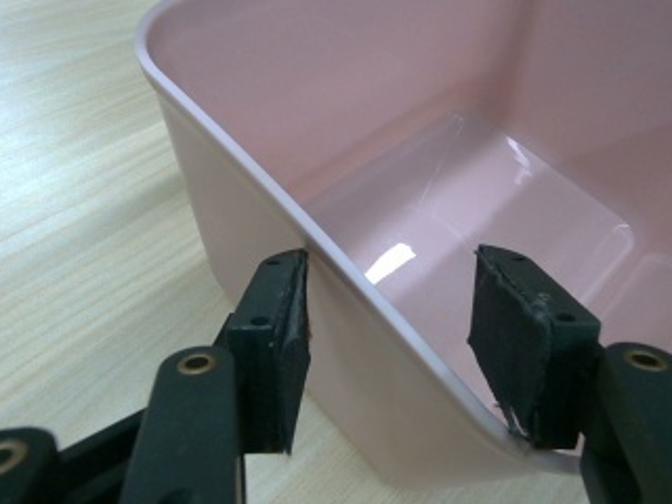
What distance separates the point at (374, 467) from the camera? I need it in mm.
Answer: Approx. 185 millimetres.
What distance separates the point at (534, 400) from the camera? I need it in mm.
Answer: Approx. 72 millimetres.
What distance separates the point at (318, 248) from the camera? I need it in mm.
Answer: Approx. 89 millimetres.
